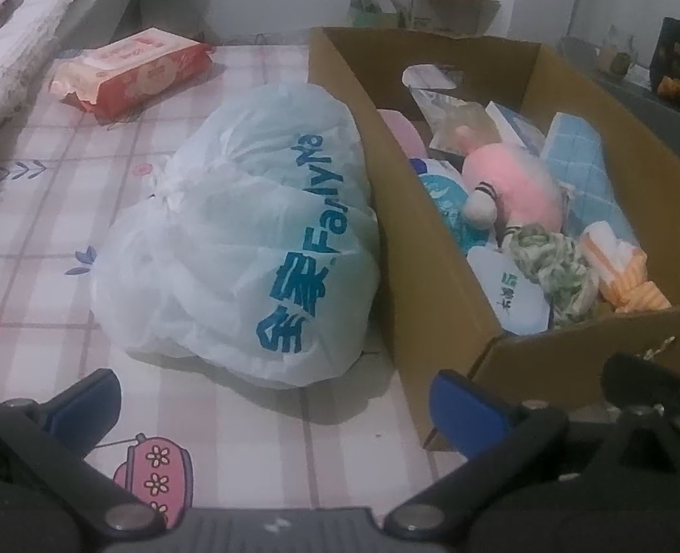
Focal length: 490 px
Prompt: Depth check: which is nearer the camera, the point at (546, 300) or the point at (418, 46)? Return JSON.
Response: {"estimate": "point at (546, 300)"}

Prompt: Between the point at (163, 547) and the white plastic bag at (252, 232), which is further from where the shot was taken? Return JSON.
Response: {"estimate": "white plastic bag at (252, 232)"}

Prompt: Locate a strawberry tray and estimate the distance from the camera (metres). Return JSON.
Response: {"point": null, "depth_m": null}

